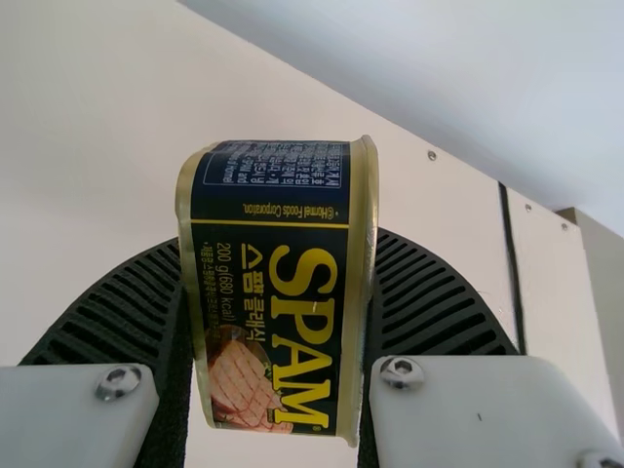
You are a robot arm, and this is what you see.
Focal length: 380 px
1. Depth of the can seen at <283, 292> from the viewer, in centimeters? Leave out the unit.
9.6
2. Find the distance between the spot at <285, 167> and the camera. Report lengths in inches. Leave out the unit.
3.7
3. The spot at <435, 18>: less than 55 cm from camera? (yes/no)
yes
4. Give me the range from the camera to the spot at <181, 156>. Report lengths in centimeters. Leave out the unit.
28.5
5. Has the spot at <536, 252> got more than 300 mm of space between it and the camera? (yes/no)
yes
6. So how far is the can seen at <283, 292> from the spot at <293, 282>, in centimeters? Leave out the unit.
0.4
